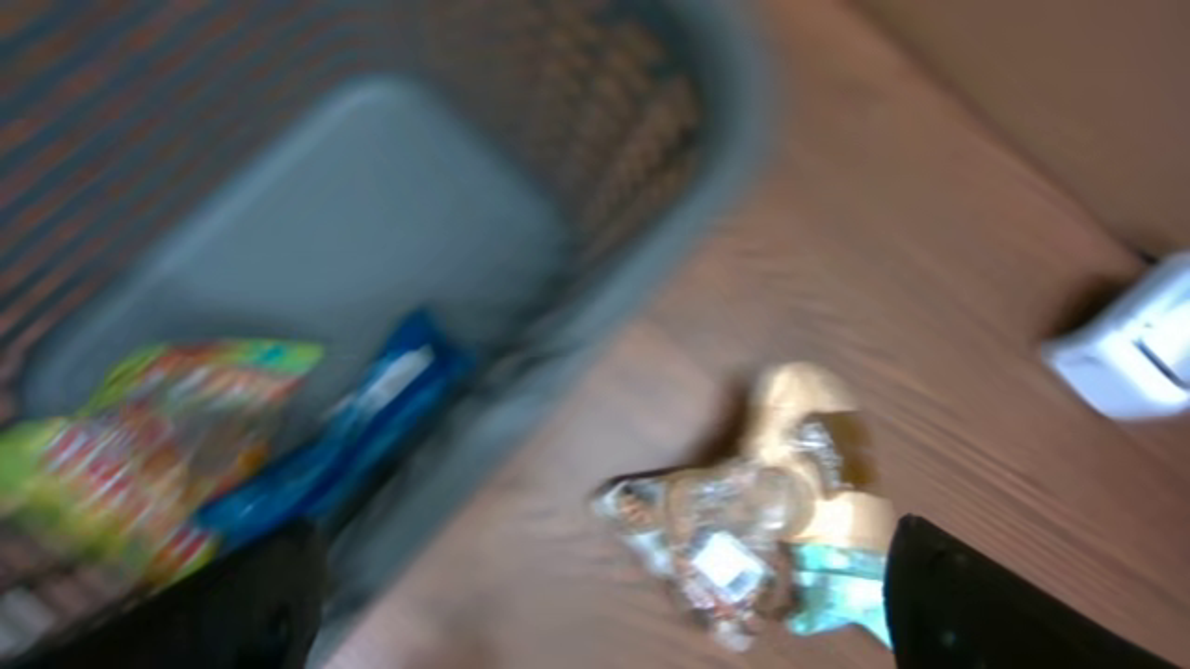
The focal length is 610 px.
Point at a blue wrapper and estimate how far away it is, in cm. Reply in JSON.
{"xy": [311, 480], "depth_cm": 40.1}
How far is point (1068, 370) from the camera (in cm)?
54.8
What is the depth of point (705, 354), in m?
0.51
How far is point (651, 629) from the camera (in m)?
0.47
